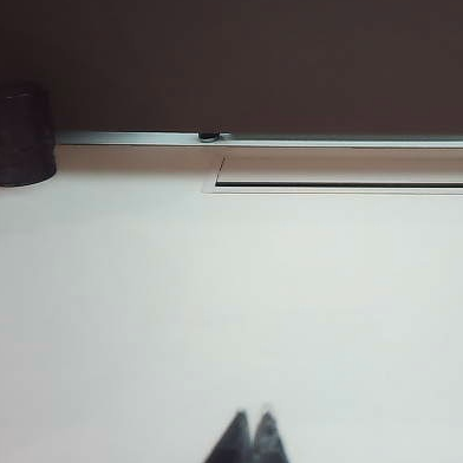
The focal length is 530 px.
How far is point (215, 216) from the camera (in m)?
0.543
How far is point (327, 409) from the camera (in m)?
0.318
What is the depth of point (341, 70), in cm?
66.7
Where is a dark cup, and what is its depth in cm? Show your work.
Position in the image: (10, 113)
Edge pixels: (4, 85), (20, 184)
Size in the image = √((20 - 4)² + (184 - 85)²) = 100 px
Physical size ≈ 10.8 cm
Depth = focal length · physical size / size in the image = 530 · 10.8 / 100 = 57.2 cm
